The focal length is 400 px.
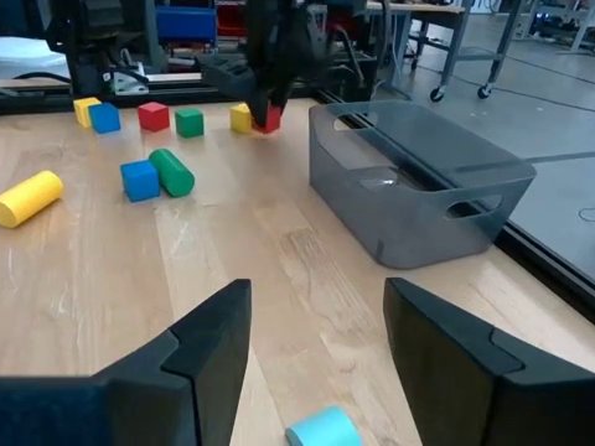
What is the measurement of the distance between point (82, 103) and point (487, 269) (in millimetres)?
541

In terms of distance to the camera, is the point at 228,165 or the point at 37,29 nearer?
the point at 228,165

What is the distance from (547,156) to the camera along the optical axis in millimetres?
2821

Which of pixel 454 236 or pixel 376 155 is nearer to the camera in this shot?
pixel 454 236

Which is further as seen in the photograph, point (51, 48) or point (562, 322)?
point (51, 48)

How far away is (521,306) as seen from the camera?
0.325 metres

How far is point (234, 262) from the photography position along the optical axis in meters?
0.339

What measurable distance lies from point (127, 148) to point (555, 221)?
2.262m

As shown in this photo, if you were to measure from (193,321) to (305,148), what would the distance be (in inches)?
19.15

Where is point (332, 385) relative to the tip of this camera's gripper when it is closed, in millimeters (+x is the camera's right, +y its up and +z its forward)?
(16, -83, 141)

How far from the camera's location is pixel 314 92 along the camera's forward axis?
725 millimetres

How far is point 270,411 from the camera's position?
232mm

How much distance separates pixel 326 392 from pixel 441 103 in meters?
3.824

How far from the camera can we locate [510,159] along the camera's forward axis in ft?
1.203

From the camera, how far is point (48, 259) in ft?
1.050

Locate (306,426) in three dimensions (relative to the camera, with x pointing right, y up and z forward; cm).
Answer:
(0.5, -10.8, 21.0)

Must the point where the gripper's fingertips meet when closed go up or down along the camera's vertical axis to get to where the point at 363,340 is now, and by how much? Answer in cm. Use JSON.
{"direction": "down", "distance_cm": 6.3}

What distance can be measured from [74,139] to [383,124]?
0.401m

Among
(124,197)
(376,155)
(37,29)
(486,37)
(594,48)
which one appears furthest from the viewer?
(594,48)

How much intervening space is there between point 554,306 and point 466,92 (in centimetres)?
413.6

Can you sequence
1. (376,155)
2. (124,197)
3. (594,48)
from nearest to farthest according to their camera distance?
(124,197) → (376,155) → (594,48)

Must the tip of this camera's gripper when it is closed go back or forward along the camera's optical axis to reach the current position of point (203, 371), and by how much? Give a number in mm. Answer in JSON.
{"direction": "back", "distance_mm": 46}

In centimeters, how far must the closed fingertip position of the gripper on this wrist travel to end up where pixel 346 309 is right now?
20.4

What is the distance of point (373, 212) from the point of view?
33.8 cm

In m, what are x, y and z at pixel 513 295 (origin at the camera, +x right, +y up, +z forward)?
(0.177, -0.060, 0.335)

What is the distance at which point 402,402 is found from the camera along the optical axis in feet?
0.806

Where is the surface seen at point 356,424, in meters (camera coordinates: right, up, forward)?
(0.034, -0.116, 0.231)
